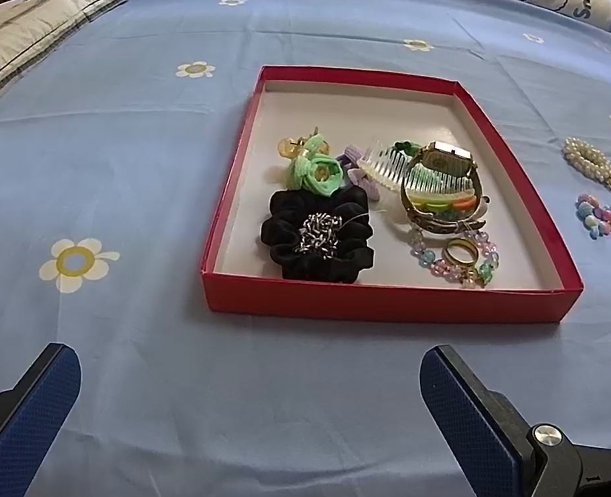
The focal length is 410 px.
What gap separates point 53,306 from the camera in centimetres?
19.3

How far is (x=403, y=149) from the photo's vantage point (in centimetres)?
28.7

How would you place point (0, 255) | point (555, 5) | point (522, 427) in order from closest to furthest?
point (522, 427)
point (0, 255)
point (555, 5)

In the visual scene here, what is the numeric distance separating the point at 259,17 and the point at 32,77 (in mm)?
358

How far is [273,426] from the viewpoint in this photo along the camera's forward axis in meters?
0.164

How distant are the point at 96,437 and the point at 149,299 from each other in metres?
0.080

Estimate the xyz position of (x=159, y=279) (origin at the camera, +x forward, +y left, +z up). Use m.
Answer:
(0.216, 0.081, -0.018)

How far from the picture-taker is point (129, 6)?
0.641 m

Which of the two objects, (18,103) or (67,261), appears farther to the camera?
(18,103)

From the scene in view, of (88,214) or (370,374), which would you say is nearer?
(370,374)

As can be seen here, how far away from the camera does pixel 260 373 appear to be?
0.182 metres

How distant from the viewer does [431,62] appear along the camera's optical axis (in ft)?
1.580

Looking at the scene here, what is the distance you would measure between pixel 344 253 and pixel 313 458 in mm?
109

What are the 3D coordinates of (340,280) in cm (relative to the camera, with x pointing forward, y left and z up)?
(21.2, -1.8, -1.6)

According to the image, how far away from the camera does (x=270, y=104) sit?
1.236ft

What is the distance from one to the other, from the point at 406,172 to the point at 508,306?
4.55 inches

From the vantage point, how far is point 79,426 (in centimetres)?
15.2

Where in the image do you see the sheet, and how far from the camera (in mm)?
[137, 167], 291 mm
